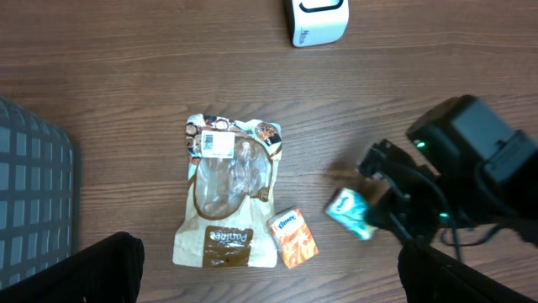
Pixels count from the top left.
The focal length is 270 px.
Moving the grey basket located at (x=39, y=175) the greatest distance sideways to touch a side border, which border, right or left, would it touch?

Right.

Drag the grey basket located at (x=39, y=175) horizontally toward the nearest side edge of the frame. Which of its sides is at the back, left or right?

Right.

